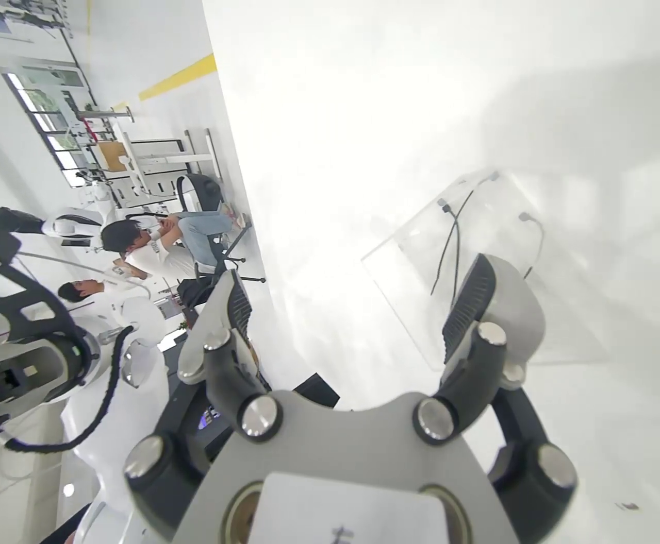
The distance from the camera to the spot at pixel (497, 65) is 11 cm.
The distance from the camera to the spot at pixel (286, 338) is 48 cm.
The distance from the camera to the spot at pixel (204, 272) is 213 cm.
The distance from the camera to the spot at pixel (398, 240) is 19 cm.
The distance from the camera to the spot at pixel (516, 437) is 7 cm.
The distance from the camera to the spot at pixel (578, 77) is 9 cm.
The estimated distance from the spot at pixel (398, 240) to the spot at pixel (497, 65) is 12 cm.
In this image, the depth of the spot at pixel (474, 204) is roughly 14 cm.
